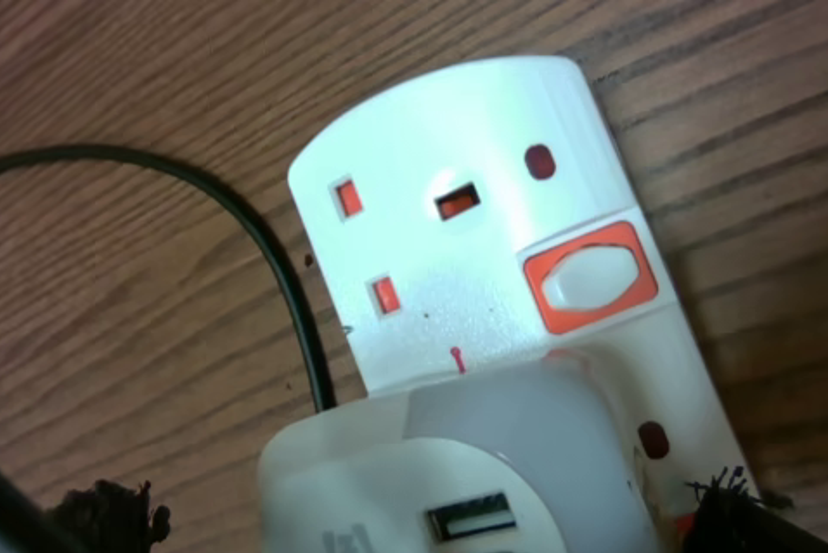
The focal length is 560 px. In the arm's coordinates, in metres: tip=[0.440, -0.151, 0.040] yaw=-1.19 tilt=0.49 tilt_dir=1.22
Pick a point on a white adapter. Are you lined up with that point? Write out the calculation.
White adapter: pixel (499, 279)
Spot straight below the gripper: (421, 516)
Offset right in the image: about 0.008 m
Offset up in the image: about 0.039 m
Image right, in the arm's axes = (cos(yaw), sin(yaw)) = (cos(-1.19), sin(-1.19)) = (0.372, -0.928)
Image up, in the arm's axes = (-sin(yaw), cos(yaw)) = (0.928, 0.372)
Move = offset right * image right + offset up * image up = 0.008 * (0.372, -0.928) + 0.039 * (0.928, 0.372) = (0.039, 0.007) m
Target = tip + move = (0.440, -0.151) + (0.039, 0.007) = (0.479, -0.144) m
Distance to move = sqrt(0.039^2 + 0.007^2) = 0.040 m
Lined up (within 0.02 m)? 0.040 >= 0.02, so no
